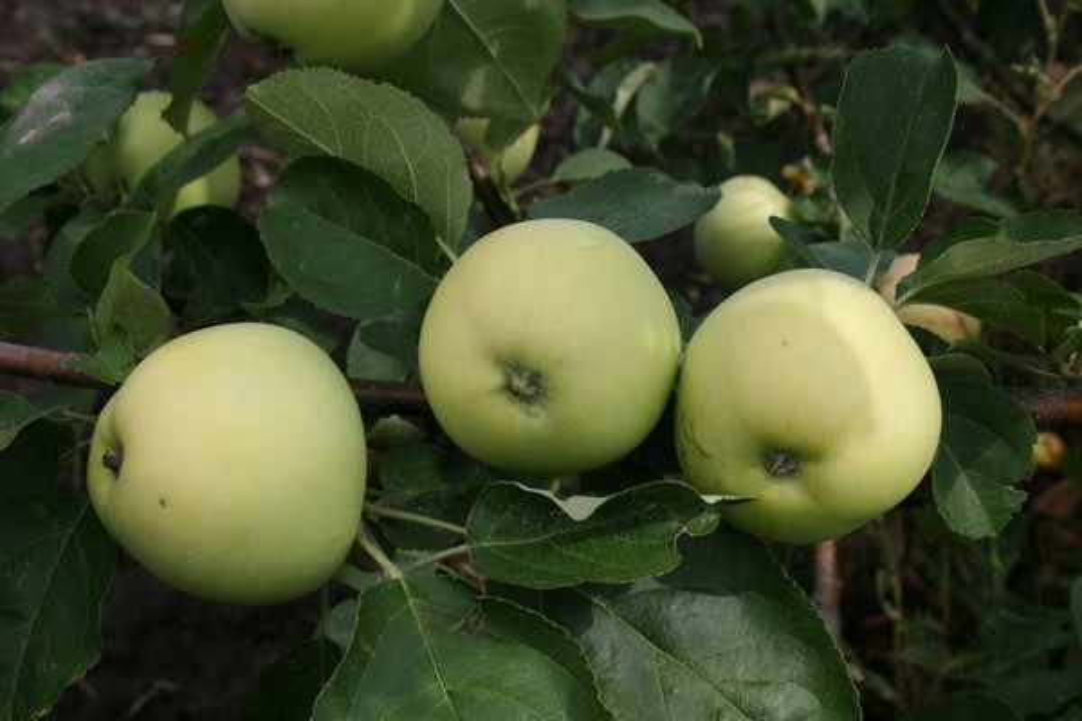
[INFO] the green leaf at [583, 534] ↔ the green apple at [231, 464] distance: 9 centimeters
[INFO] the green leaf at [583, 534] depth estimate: 45 centimeters
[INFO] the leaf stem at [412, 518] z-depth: 48 centimeters
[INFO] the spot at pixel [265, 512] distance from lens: 44 centimeters
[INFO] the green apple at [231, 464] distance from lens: 44 centimeters
